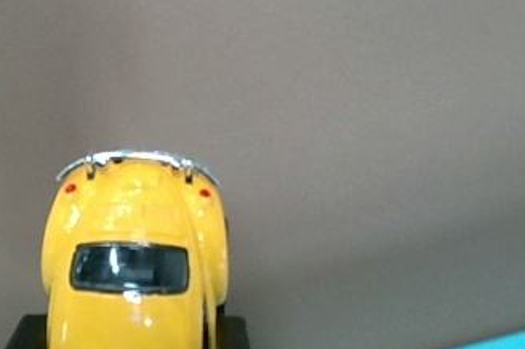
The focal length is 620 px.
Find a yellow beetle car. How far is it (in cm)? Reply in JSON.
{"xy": [135, 269], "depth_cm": 13.0}
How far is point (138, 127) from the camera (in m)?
0.265
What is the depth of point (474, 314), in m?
0.270
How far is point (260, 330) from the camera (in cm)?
27.4
